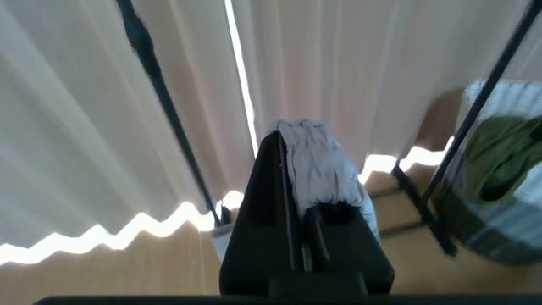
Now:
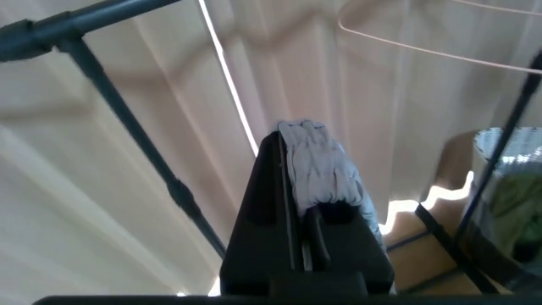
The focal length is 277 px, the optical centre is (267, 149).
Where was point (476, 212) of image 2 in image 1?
[451, 163]
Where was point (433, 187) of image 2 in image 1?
[413, 147]
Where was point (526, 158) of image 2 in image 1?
hidden
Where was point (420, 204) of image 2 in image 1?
[397, 165]
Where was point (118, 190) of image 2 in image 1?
[75, 59]
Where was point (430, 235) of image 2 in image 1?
[402, 192]
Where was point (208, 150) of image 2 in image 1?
[182, 38]
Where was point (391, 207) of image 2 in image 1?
[368, 161]
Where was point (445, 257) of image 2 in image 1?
[412, 214]
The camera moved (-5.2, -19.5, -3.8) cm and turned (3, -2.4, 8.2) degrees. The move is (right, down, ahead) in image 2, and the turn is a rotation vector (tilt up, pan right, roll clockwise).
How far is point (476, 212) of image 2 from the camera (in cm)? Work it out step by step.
Same point in image 1: (451, 163)
Lens distortion: small
Without the rotation = (451, 163) rotated by (-3, 2.4, -8.2) degrees = (470, 150)
Disparity in y = 150 − 212 = -62 px
Pixels from centre = 150 − 149 = 1 px
Depth = (focal length × move down − pixels from centre × move ahead) ÷ disparity = (277 × (-19.5) − 1 × (-3.8)) ÷ (-62) = (-5401.5 − (-3.8)) ÷ (-62) = -5397.7 ÷ (-62) = 87.1 cm
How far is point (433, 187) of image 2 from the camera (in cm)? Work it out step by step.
Same point in image 1: (413, 147)
Lens distortion: small
Without the rotation = (413, 147) rotated by (-3, 2.4, -8.2) degrees = (427, 139)
Disparity in y = 139 − 187 = -48 px
Pixels from centre = 139 − 149 = -10 px
Depth = (focal length × move down − pixels from centre × move ahead) ÷ disparity = (277 × (-19.5) − (-10) × (-3.8)) ÷ (-48) = (-5401.5 − 38) ÷ (-48) = -5439.5 ÷ (-48) = 113.3 cm
